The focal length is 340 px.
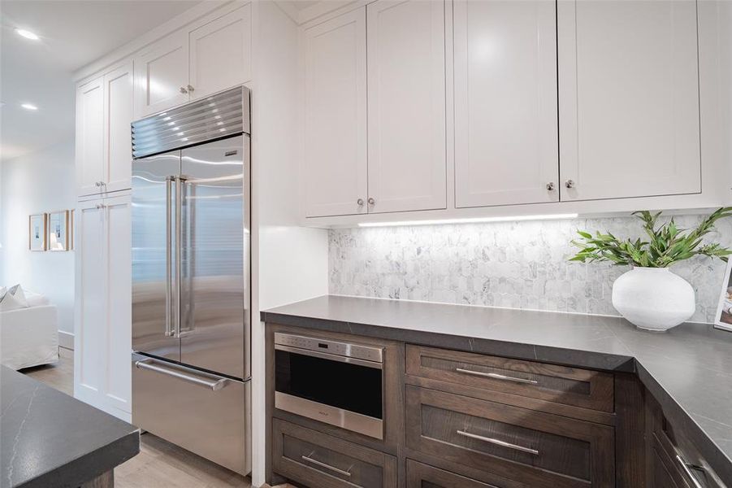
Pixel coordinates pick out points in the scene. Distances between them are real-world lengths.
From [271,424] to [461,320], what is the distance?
45.5 inches

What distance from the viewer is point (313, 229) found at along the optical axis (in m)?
2.31

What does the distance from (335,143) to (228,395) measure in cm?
153

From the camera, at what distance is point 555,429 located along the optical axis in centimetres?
119

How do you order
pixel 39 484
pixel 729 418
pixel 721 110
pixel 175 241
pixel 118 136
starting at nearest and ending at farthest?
1. pixel 39 484
2. pixel 729 418
3. pixel 721 110
4. pixel 175 241
5. pixel 118 136

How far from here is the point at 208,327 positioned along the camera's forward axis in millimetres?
1941

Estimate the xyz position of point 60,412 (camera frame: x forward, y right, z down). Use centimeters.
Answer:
(66, -58, 32)

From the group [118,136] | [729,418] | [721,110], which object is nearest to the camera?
[729,418]

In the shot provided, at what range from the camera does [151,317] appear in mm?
2172

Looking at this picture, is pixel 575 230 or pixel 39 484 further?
pixel 575 230

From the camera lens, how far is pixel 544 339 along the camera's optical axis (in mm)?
1268

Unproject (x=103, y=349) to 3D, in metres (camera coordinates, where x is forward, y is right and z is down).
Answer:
(2.55, -1.95, 0.78)

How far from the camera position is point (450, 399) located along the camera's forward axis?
1.37 metres

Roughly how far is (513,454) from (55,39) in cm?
360

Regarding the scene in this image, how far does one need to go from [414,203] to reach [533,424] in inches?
42.8

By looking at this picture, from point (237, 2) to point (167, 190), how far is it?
1.13 meters

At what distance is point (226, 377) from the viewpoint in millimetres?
1877

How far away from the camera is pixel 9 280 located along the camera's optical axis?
5879 millimetres

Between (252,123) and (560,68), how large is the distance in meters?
1.51

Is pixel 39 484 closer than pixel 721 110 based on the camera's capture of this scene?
Yes

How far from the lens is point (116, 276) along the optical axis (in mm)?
2467

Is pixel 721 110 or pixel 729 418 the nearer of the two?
pixel 729 418

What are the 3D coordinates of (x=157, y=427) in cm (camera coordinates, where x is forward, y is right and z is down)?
(216, -132, 115)
